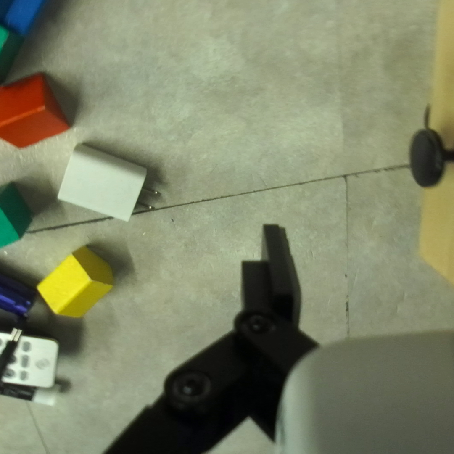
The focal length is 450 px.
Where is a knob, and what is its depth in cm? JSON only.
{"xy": [431, 155], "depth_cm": 22.3}
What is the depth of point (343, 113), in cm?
34.5
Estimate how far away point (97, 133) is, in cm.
32.5
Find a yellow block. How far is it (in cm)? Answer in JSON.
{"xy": [75, 286], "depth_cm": 32.9}
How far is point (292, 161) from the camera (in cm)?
35.5
